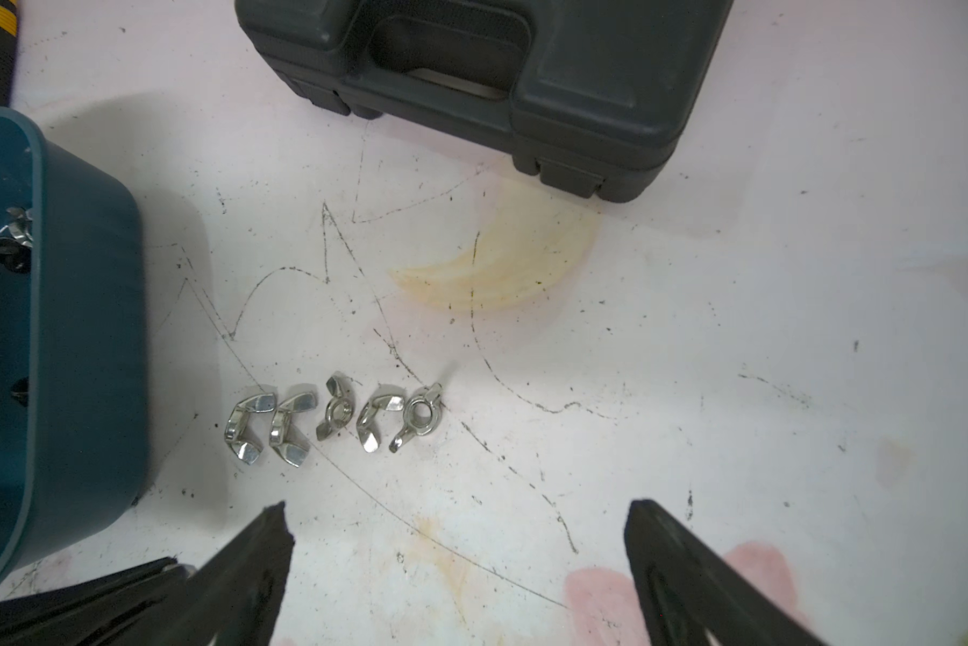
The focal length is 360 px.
Straight-line range from the fingertips to the black case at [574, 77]: 156 millimeters.
